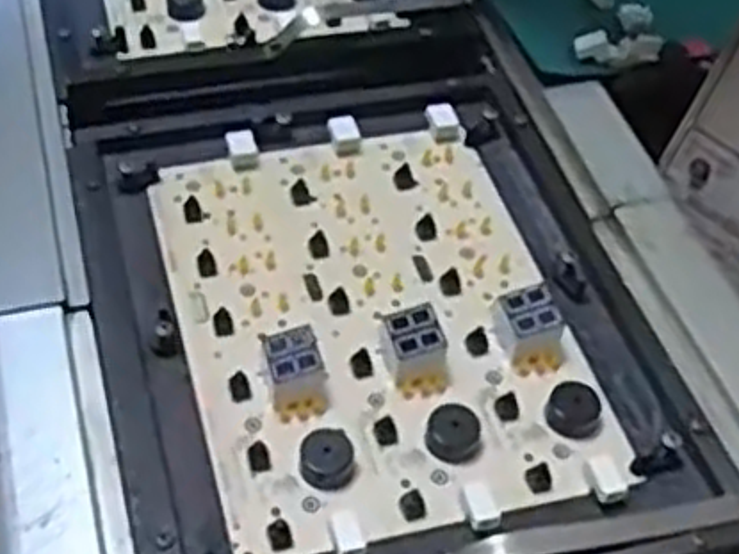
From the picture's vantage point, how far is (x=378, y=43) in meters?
0.610

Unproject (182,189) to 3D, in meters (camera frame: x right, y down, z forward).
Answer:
(-0.091, -0.043, 0.532)

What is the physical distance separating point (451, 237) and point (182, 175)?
135mm

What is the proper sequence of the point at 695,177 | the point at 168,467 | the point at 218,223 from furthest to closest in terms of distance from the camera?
the point at 695,177 > the point at 218,223 > the point at 168,467

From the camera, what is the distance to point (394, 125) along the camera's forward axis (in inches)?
22.38

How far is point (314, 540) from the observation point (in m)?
0.417

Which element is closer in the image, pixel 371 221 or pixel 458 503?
pixel 458 503

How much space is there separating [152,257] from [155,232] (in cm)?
1.8

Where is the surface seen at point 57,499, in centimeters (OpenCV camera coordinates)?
(-11.7, 8.4, 40.9)

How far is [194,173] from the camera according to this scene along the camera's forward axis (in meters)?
0.537

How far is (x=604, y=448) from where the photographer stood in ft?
1.487

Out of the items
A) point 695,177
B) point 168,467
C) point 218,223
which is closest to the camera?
point 168,467

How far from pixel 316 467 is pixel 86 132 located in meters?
0.222

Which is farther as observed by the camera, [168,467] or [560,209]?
[560,209]

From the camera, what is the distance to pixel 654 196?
55.2 cm

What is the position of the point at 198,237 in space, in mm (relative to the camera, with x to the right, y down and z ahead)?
(-80, -18, 512)

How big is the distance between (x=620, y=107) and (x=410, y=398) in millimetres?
226

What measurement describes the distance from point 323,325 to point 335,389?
0.034 m

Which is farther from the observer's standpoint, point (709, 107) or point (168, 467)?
point (709, 107)

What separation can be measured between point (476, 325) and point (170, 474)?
152 mm

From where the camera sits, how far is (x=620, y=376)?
1.591 feet

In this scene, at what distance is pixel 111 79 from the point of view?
579 millimetres

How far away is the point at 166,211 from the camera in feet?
1.709
